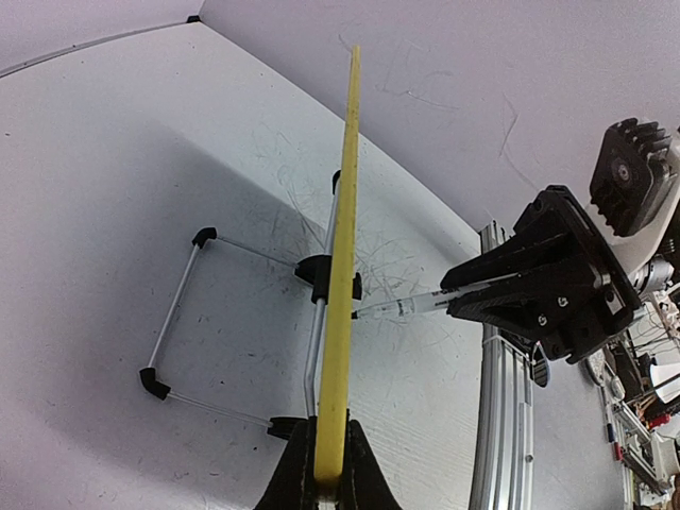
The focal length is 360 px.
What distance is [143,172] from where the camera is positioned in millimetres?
324

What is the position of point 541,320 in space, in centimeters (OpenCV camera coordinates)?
(12.5, 4.3, 18.8)

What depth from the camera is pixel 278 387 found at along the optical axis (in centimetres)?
27.8

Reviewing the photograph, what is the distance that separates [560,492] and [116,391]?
0.579 metres

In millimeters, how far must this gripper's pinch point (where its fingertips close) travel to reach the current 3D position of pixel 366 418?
235

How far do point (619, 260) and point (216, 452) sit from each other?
0.946 feet

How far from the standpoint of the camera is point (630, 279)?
16.2cm

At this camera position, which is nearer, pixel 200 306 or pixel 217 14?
pixel 200 306

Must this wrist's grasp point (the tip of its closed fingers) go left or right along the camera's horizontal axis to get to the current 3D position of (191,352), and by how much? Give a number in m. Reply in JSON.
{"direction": "left", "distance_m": 0.107}

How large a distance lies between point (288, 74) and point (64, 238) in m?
0.541

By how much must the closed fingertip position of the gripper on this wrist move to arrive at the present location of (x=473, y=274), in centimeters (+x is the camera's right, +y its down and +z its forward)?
(7.6, -3.8, 9.1)

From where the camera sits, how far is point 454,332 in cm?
45.0

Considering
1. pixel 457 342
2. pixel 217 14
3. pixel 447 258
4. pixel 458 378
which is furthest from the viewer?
pixel 217 14

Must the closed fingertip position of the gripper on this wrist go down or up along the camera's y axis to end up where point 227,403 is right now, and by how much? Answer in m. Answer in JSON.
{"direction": "down", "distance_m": 0.064}

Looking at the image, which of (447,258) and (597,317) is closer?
(597,317)

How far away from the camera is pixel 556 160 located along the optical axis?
58.1cm

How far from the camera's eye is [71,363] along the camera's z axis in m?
0.195

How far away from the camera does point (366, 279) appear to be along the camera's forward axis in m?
0.413

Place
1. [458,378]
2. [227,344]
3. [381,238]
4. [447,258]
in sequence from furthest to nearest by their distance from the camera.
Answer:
1. [447,258]
2. [381,238]
3. [458,378]
4. [227,344]

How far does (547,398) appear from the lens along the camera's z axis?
19.35 inches

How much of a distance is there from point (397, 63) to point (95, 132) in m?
0.497

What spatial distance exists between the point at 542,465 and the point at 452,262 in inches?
13.65

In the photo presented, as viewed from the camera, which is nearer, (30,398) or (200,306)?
(30,398)

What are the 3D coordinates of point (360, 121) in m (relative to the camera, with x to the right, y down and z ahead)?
(0.057, -0.244, 0.666)

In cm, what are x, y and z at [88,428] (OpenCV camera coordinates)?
(-15.8, 11.7, 17.9)

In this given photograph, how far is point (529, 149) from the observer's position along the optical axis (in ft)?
1.934

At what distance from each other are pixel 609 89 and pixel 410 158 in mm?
415
